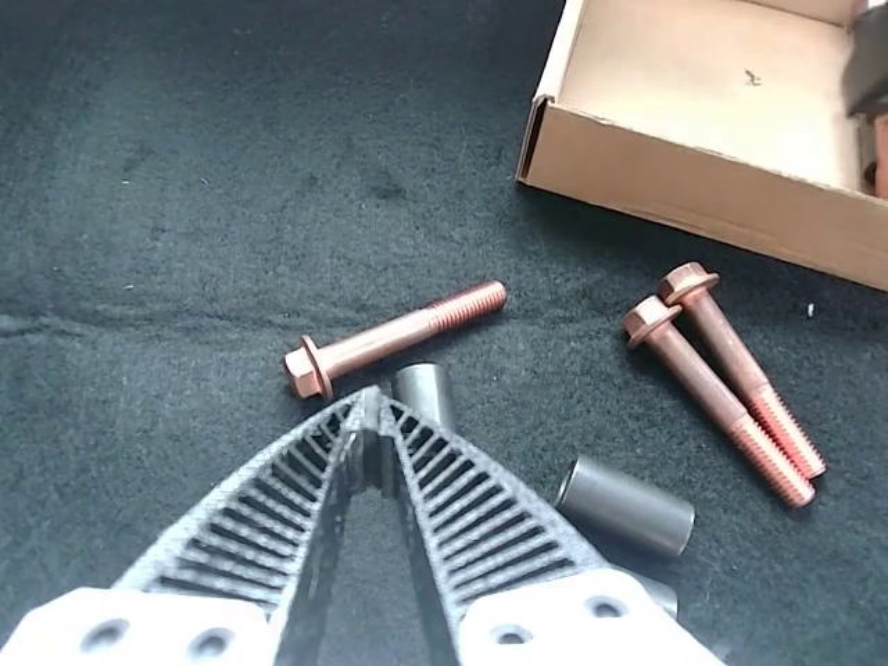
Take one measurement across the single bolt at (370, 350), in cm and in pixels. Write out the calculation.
True size ~ 5.9 cm
Endpoints: (287, 375), (471, 321)
Apparent size = sqrt((471 - 287)**2 + (375 - 321)**2) = 192 px
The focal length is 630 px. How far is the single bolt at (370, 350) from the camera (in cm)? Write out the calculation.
Distance = focal length * true size / apparent size = 630 * 5.9 / 192 = 19.4 cm
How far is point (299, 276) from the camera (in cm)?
19.3
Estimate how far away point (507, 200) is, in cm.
22.2
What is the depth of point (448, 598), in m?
0.08
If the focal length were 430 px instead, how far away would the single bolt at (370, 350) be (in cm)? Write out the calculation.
Distance = focal length * true size / apparent size = 430 * 5.9 / 192 = 13.2 cm
